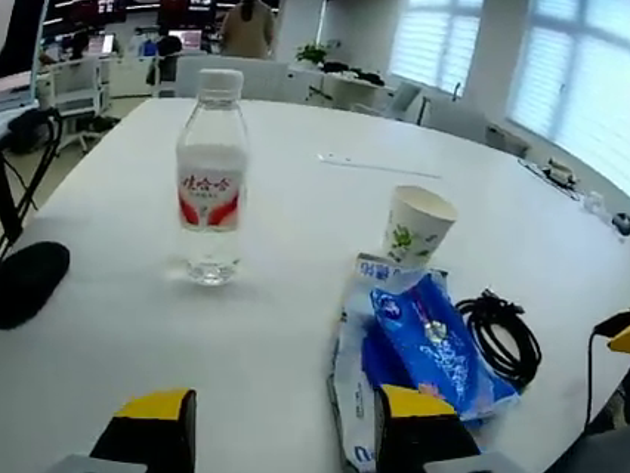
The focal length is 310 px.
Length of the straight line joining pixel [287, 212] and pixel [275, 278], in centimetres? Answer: 12.9
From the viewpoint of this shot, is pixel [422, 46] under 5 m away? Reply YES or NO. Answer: YES
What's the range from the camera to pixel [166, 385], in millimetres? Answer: 172
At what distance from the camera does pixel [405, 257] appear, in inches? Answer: 12.3
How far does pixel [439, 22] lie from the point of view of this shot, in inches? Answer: 118.8
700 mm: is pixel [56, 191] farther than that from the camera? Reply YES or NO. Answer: NO
